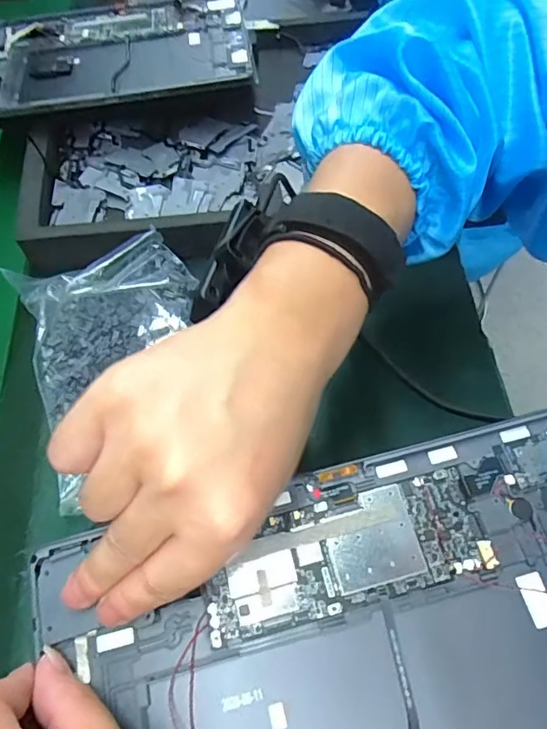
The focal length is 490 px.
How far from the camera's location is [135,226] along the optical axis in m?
0.416

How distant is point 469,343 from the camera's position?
39.8 cm

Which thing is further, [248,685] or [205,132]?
[205,132]

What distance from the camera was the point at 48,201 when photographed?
1.467ft

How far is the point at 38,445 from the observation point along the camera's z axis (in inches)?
14.31

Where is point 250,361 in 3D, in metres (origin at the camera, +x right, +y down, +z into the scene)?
(-0.008, -0.001, 0.178)

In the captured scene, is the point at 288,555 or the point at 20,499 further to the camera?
the point at 20,499

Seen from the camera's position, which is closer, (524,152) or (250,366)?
(250,366)

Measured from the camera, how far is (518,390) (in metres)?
1.173

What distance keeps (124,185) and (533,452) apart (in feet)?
1.312

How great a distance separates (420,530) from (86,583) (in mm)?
140

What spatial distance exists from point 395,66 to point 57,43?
42.5cm

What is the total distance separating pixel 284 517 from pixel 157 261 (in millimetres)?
272

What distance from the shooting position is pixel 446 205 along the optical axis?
0.824 feet

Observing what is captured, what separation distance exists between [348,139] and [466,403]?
0.715 feet

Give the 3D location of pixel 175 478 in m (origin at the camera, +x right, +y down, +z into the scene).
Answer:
(-0.030, 0.036, 0.152)

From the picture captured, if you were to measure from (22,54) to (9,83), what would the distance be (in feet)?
0.177

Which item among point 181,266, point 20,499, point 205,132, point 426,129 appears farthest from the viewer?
point 205,132

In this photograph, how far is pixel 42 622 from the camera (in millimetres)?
202

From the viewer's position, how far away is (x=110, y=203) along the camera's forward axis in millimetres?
453

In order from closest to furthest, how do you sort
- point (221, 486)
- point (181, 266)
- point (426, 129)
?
1. point (221, 486)
2. point (426, 129)
3. point (181, 266)

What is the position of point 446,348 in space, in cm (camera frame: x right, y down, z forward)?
(13.9, -1.3, 39.6)

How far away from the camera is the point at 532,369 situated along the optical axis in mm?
1171
